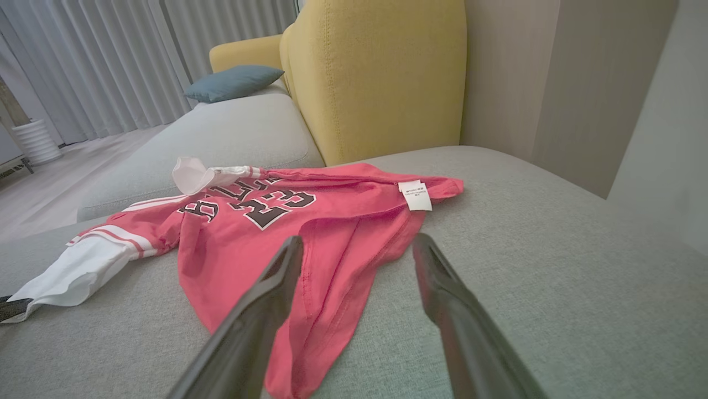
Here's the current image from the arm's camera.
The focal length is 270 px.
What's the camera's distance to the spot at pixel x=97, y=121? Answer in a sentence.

The spot at pixel x=97, y=121 appears at a camera distance of 305.7 centimeters.

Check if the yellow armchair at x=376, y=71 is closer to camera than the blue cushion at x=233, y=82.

yes

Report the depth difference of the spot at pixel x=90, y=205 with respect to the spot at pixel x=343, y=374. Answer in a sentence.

In this image, the spot at pixel x=90, y=205 is behind the spot at pixel x=343, y=374 by roughly 39.3 centimeters.

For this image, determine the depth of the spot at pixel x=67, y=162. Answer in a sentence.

The camera sees the spot at pixel x=67, y=162 at a depth of 235.6 centimeters.

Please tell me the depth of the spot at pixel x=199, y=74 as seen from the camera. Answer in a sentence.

The camera sees the spot at pixel x=199, y=74 at a depth of 311.2 centimeters.

